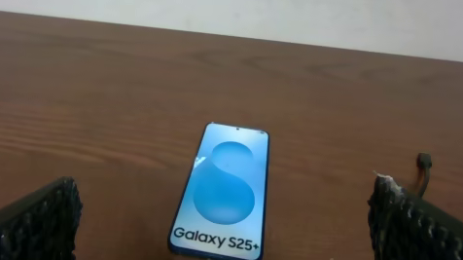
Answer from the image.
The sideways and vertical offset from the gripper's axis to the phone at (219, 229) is 0.9cm left and 14.2cm down.
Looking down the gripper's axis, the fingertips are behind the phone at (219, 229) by 10.7cm.
